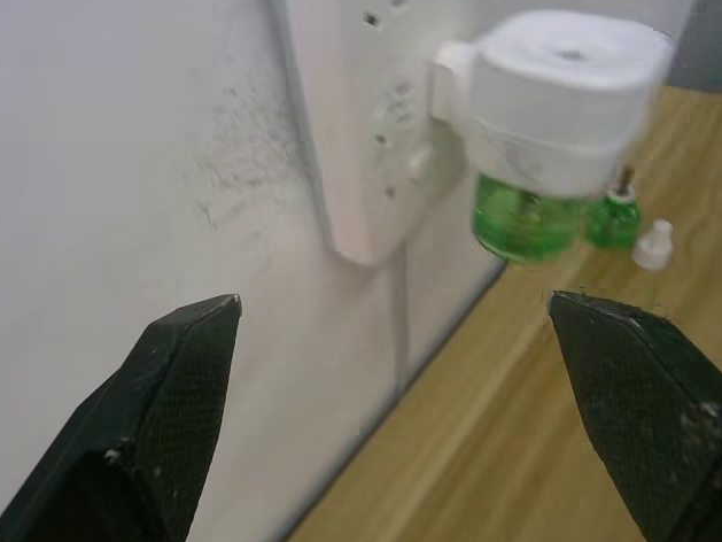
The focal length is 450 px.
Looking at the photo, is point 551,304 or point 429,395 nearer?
point 551,304

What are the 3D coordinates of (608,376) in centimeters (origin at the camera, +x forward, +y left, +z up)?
(7.9, -4.4, -1.8)

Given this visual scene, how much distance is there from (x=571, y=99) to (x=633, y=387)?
9.5cm

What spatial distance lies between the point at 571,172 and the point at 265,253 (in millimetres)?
120

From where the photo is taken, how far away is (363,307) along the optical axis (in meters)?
0.277

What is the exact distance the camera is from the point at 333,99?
14.7 cm

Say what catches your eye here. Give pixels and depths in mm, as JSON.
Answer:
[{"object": "white cap", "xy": [652, 244], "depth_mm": 394}]

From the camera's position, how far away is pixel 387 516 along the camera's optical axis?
0.312m

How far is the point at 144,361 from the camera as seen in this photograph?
0.068 meters

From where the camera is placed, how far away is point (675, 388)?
0.063 m

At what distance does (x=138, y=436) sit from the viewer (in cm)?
5.8

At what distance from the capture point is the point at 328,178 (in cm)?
17.0

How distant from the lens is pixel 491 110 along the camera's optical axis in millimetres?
150

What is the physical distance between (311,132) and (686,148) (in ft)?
1.766

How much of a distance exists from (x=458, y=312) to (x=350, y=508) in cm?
18.7

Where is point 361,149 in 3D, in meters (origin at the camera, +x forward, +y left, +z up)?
(0.163, 0.000, 0.044)

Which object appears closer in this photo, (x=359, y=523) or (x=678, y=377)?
(x=678, y=377)
